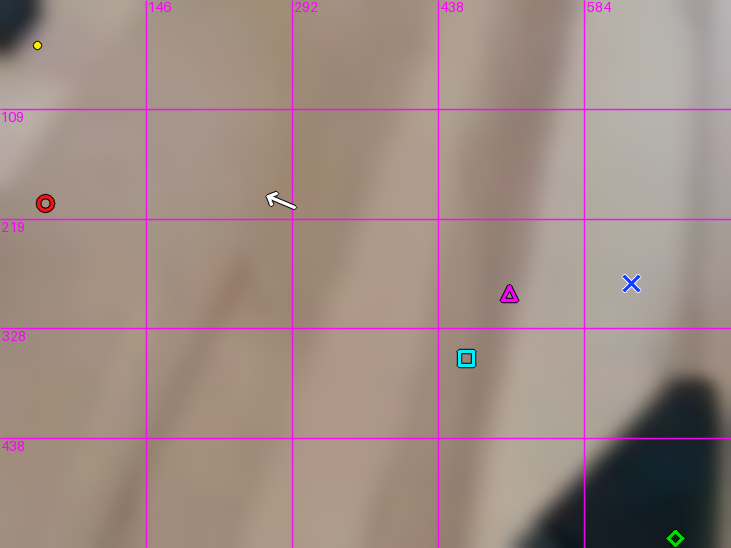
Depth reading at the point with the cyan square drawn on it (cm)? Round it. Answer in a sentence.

Looking through the camera, the point with the cyan square drawn on it is about 28 cm away.

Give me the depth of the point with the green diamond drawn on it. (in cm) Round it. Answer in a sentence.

The z-distance from the camera to the point with the green diamond drawn on it is 7 cm.

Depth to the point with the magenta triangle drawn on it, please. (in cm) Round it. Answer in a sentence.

The point with the magenta triangle drawn on it has a depth from the camera of 30 cm.

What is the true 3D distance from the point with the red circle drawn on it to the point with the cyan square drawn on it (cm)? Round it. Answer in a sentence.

The Euclidean distance from the point with the red circle drawn on it to the point with the cyan square drawn on it measures 12 cm.

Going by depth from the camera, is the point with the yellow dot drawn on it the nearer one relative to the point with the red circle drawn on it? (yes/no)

No

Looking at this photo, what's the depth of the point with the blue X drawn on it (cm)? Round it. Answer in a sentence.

From the lens, the point with the blue X drawn on it is about 30 cm away.

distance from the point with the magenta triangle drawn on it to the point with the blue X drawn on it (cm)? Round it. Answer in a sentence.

The direct distance between the point with the magenta triangle drawn on it and the point with the blue X drawn on it works out to 3 cm.

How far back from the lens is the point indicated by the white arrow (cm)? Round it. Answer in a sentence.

Seen from the camera, the point indicated by the white arrow lies at a depth of 33 cm.

